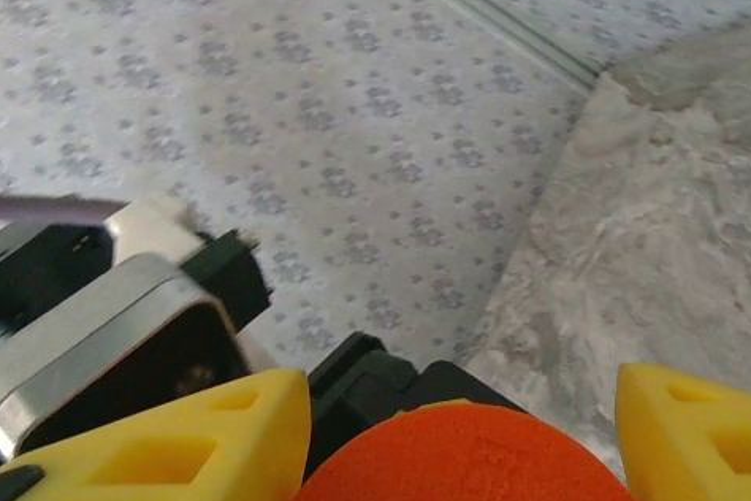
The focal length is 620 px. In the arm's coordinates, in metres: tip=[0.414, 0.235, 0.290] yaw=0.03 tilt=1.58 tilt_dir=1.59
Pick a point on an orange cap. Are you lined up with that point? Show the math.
Orange cap: at (461, 485)
Going straight down, the gripper lands: below the image
Gap right in the image ≈ 0.004 m
Gap up in the image ≈ -0.019 m (measured parallel to the ground, though from here the point appears above the landing spot)
Image right, in the arm's axes = (cos(yaw), sin(yaw)) = (cos(0.03), sin(0.03)) = (1.000, 0.030)
Image up, in the arm's axes = (-sin(yaw), cos(yaw)) = (-0.030, 1.000)
Move = gap right × image right + gap up × image up = 0.004 × (1.000, 0.030) + (-0.019) × (-0.030, 1.000) = (0.005, -0.019) m
Goal = tip + move = (0.414, 0.235) + (0.005, -0.019) = (0.419, 0.216) m
Distance to move = √(0.005² + (-0.019)²) = 0.01965 m
Lined up (within 0.02 m)? 0.01965 < 0.02, so yes
